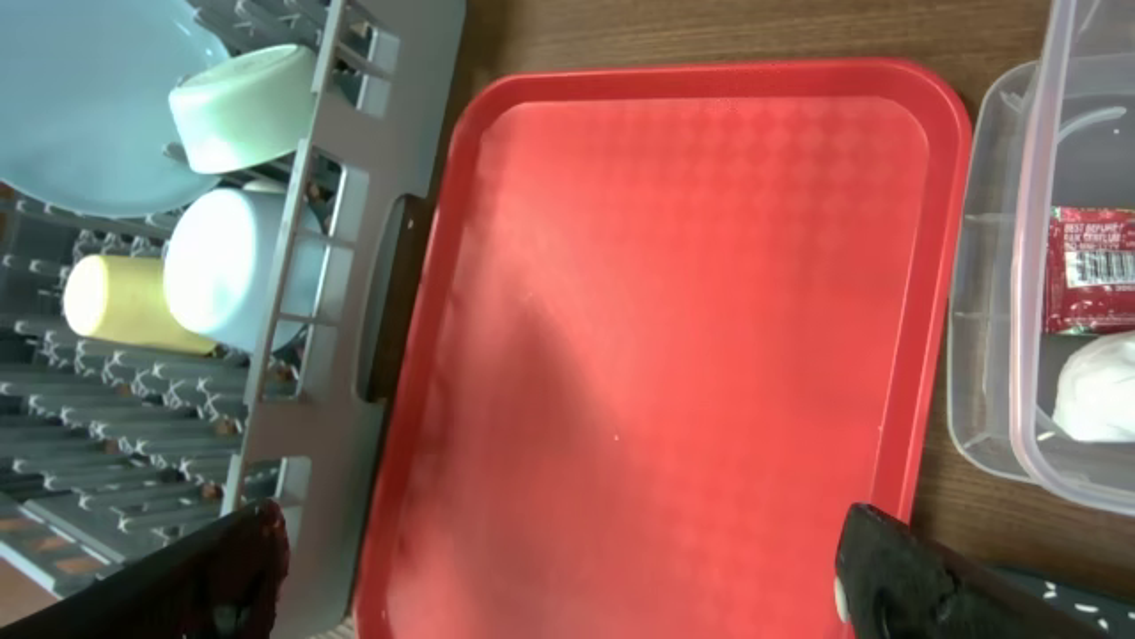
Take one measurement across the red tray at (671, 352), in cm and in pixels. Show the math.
True span ≈ 29.7 cm
Edge pixels: (415, 314), (930, 397)
Span in the image = √((930 − 415)² + (397 − 314)²) = 522 px
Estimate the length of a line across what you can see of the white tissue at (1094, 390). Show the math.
True span ≈ 3.8 cm
Edge pixels: (1094, 341), (1094, 441)
Span in the image = 441 − 341 = 100 px
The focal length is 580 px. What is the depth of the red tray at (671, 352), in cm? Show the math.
Distance from the camera = focal length × true span ÷ span in the image = 580 × 29.7 ÷ 522 = 33.0 cm
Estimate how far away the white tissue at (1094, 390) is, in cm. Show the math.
Distance from the camera = focal length × true span ÷ span in the image = 580 × 3.8 ÷ 100 = 22.0 cm
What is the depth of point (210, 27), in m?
0.441
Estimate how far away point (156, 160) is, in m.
0.446
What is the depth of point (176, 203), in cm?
44.3
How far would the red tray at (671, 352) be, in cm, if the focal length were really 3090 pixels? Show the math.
Distance from the camera = focal length × true span ÷ span in the image = 3090 × 29.7 ÷ 522 = 175.8 cm
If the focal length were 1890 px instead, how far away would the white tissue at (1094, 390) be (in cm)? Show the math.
Distance from the camera = focal length × true span ÷ span in the image = 1890 × 3.8 ÷ 100 = 71.8 cm
